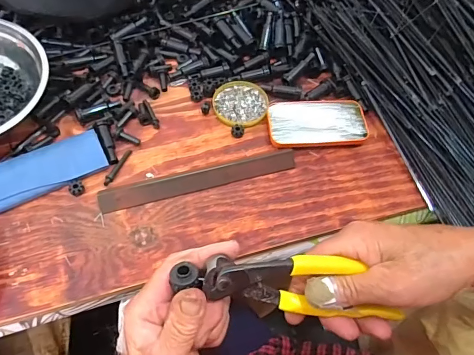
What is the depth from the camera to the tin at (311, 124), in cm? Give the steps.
Edge pixels: (267, 126), (366, 122)
Actual span across the line of sight ≈ 14.7 cm
Span in the image = √((366 - 267)² + (126 - 122)²) = 99 px
Focal length ≈ 400 px
Depth = focal length · actual span / span in the image = 400 · 14.7 / 99 = 59.4 cm
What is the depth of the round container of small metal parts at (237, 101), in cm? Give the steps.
Edge pixels: (211, 103), (269, 103)
Actual span across the line of sight ≈ 8.9 cm
Span in the image = 269 - 211 = 58 px
Depth = focal length · actual span / span in the image = 400 · 8.9 / 58 = 61.4 cm
